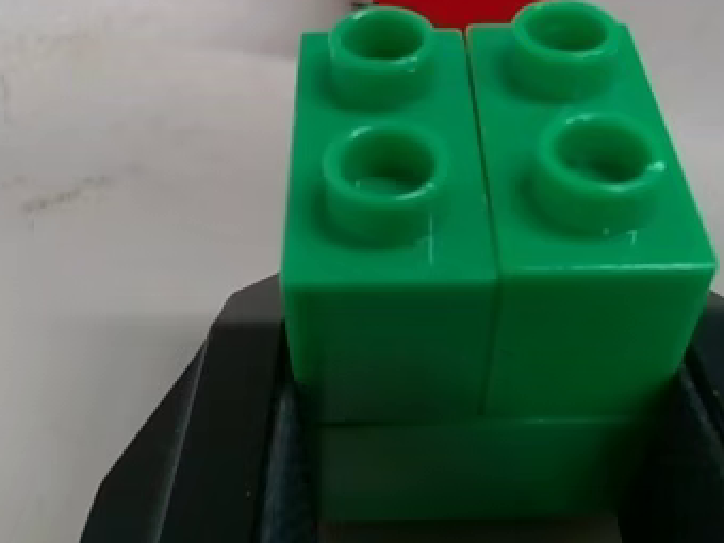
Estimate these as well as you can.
camera proximity the surface at x=665, y=331 vs the surface at x=154, y=214: surface at x=665, y=331
3D dist the surface at x=431, y=467 to the surface at x=588, y=541 (cm): 1.8
the surface at x=507, y=237 depth from viewpoint (cm): 6.6
line length the surface at x=154, y=214 to the surface at x=665, y=331 (cm): 8.0
